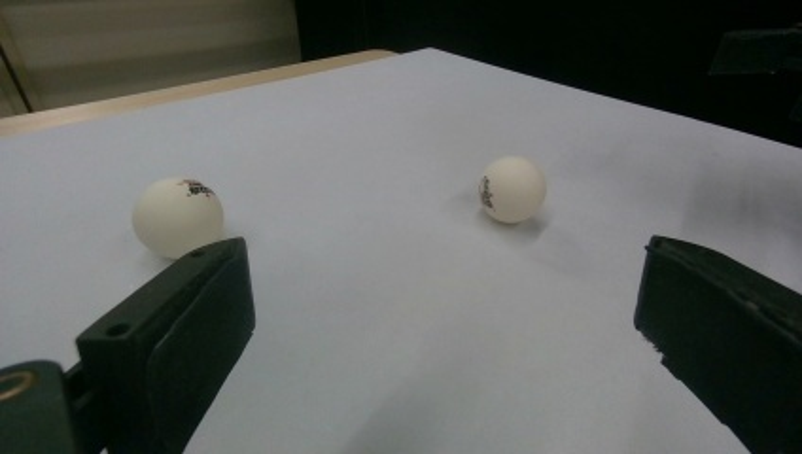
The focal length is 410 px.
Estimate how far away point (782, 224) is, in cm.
28.2
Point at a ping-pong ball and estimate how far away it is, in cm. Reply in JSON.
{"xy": [176, 216], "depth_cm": 18.5}
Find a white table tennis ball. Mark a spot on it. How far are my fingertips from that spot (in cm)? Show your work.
Where the fingertips would meet: pixel (436, 254), depth ≈ 11.4 cm
White table tennis ball: pixel (513, 180), depth ≈ 23.1 cm
Ahead = object depth − fingertip depth = 23.1 − 11.4 = 11.7 cm
Right of the fingertips ≈ 5.4 cm
Down from the fingertips ≈ -3.4 cm
Distance = √(ahead² + right² + down²) = √(11.7² + 5.4² + (-3.4)²) = 13.3 cm
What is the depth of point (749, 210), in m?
0.292
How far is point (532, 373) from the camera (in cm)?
16.9
